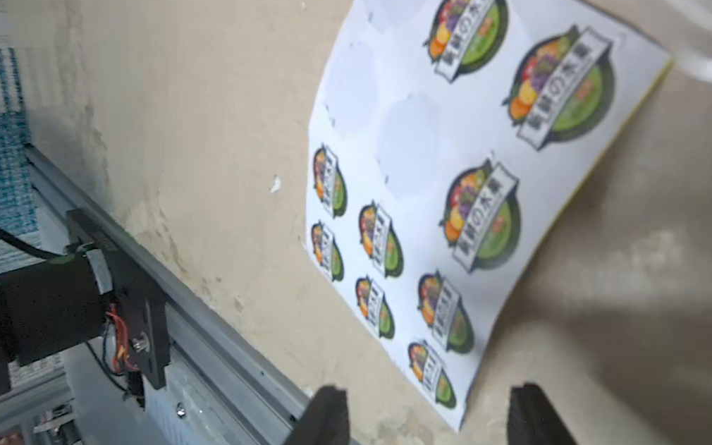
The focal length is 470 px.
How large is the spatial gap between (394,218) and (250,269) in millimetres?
120

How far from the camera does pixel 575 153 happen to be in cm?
8.4

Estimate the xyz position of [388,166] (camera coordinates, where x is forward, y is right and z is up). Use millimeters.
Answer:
(122, 9, 14)

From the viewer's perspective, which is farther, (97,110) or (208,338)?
(97,110)

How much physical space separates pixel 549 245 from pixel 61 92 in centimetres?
44.8

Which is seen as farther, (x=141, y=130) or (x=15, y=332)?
(x=15, y=332)

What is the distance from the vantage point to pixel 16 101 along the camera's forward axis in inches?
24.33

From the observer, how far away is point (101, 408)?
0.57m

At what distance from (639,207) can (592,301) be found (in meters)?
0.02

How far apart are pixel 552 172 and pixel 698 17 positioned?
0.116 ft

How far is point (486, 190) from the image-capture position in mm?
99

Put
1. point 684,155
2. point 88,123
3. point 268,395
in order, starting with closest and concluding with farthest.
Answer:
point 684,155 → point 268,395 → point 88,123

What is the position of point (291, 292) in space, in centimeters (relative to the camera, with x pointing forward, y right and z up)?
(20.3, -2.4, -2.5)

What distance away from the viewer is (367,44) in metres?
0.12

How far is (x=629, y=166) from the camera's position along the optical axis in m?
0.09

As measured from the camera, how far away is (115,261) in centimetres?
38.1

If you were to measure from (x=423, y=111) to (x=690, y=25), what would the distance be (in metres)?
0.06

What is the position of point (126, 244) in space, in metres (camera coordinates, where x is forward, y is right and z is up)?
(0.382, -0.163, -0.011)

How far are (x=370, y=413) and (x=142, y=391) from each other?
30.9 centimetres

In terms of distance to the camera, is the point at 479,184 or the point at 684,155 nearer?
the point at 684,155

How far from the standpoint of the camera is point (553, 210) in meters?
0.09

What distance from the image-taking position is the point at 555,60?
0.285 feet

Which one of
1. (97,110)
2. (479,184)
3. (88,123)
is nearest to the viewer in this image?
(479,184)
